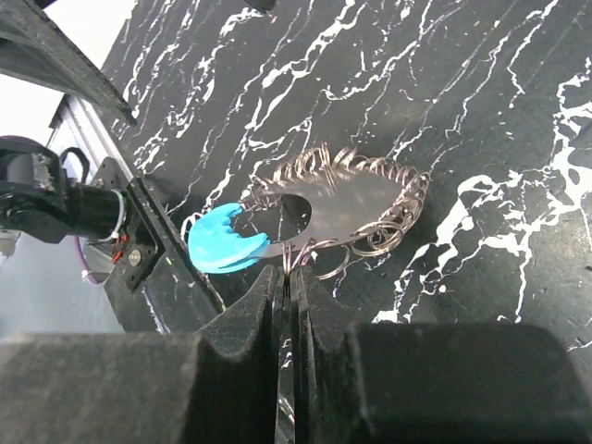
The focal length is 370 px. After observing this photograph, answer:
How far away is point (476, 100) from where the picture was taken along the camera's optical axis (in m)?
0.233

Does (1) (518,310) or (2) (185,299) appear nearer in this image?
(1) (518,310)

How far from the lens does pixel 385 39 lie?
27.9cm

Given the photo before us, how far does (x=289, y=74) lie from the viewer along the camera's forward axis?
33.2 cm

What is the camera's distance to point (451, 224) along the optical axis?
22.9cm

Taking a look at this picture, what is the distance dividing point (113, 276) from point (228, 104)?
0.254 meters

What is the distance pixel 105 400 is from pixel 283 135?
1.011 feet

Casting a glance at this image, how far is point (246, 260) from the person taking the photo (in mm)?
165

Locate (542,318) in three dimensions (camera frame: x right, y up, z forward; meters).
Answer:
(0.133, -0.050, 0.194)

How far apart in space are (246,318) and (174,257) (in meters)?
0.324

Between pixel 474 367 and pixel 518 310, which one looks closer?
pixel 474 367

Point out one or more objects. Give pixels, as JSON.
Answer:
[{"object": "small wire rings", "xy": [288, 265]}, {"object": "keyring", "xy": [356, 199]}]

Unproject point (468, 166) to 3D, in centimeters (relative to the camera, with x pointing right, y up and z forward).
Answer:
(10.9, 3.8, 22.9)

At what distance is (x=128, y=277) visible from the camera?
16.56 inches

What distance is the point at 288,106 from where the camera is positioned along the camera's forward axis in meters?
0.325

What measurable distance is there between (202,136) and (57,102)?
40.3 centimetres

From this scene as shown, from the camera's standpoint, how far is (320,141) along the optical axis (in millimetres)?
298
